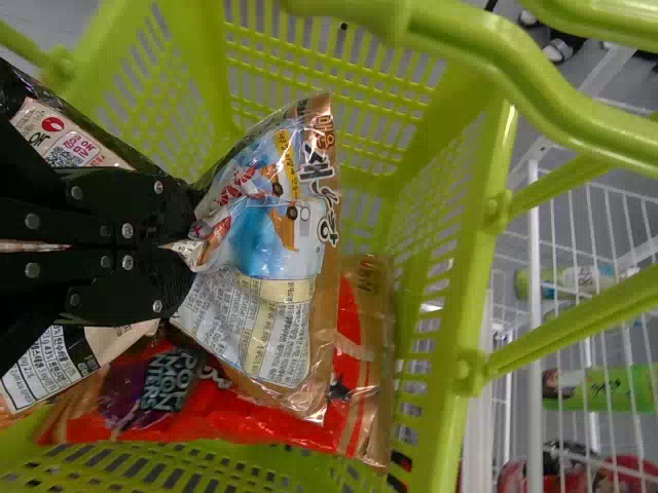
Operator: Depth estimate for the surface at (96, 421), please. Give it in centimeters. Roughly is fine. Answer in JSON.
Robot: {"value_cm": 23}
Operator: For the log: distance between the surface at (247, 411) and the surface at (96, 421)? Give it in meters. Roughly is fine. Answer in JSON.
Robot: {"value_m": 0.09}
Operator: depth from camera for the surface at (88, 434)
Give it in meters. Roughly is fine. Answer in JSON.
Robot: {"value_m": 0.23}
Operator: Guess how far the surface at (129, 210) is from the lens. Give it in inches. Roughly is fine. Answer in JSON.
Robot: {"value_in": 5}
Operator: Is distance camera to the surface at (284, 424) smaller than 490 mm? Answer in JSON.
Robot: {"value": true}
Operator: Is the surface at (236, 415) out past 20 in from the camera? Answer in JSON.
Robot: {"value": false}
